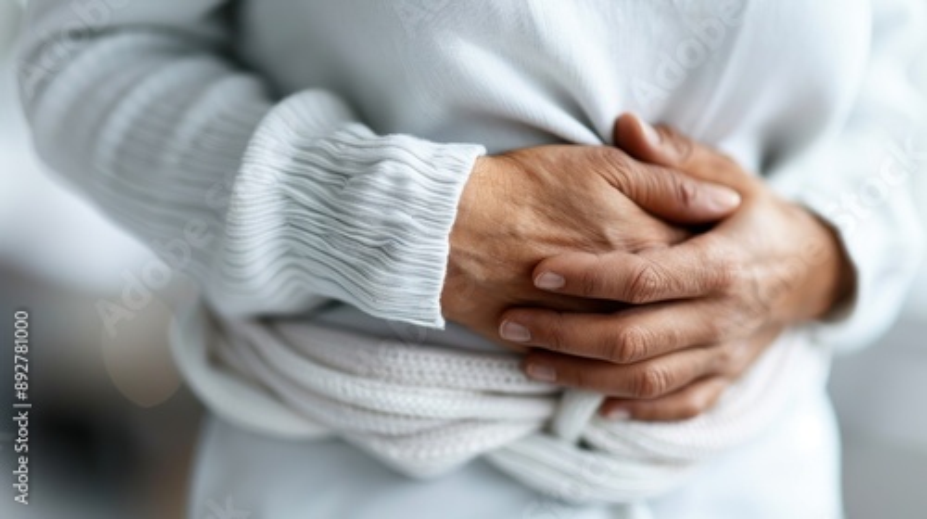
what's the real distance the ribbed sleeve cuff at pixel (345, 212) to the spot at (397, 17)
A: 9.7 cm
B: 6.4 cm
A
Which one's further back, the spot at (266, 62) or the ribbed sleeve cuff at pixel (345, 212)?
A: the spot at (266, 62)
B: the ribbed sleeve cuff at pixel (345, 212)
A
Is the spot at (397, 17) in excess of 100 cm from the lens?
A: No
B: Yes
A
